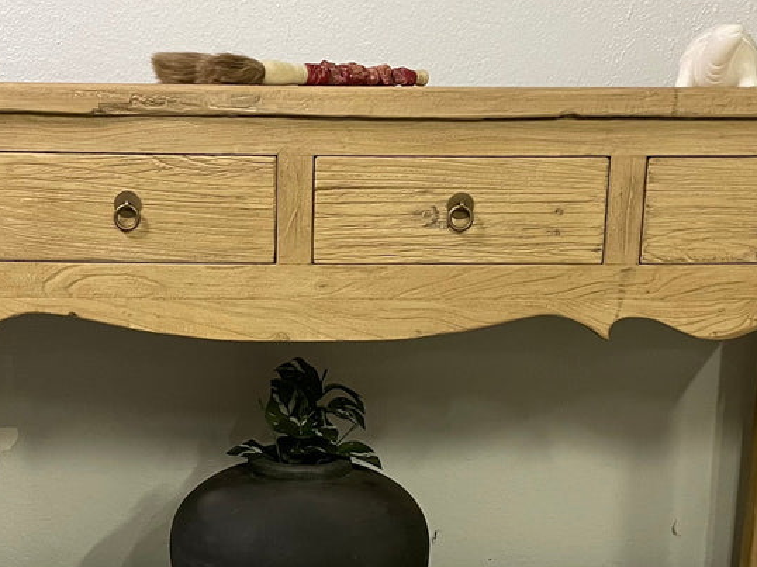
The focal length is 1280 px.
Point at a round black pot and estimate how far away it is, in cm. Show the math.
Position in the image: (299, 559)
Edge pixels: (172, 559), (428, 556)
Span in the image = √((428 - 172)² + (559 - 556)²) = 256 px
Real span ≈ 33.3 cm
Distance from the camera = focal length × real span / span in the image = 1280 × 33.3 / 256 = 166.5 cm
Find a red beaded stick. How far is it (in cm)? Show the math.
Position in the image: (273, 71)
Edge pixels: (149, 62), (428, 78)
Span in the image = √((428 - 149)² + (78 - 62)²) = 279 px
Real span ≈ 32.8 cm
Distance from the camera = focal length × real span / span in the image = 1280 × 32.8 / 279 = 150.5 cm
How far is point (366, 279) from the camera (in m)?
1.498
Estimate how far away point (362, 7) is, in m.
1.911
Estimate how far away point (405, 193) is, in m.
1.487
